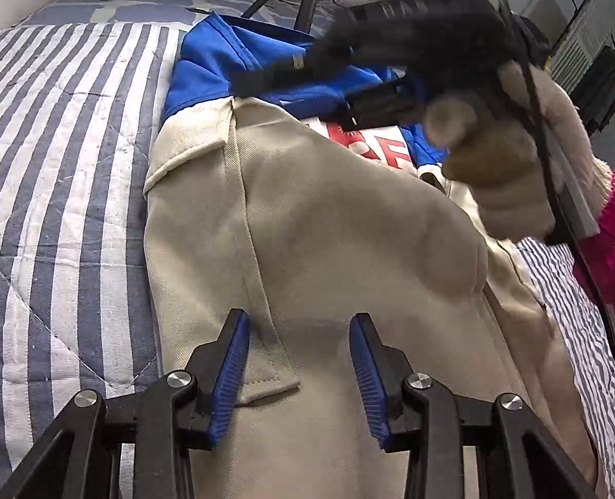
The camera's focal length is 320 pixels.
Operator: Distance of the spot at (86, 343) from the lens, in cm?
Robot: 9.7 centimeters
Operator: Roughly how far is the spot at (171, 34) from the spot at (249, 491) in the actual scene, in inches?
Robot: 15.6 inches
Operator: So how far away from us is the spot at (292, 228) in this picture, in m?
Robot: 0.127 meters
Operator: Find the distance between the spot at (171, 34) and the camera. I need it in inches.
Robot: 10.7 inches
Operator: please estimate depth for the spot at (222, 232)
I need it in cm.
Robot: 12.6 centimeters
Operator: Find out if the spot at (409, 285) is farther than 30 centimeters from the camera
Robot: No
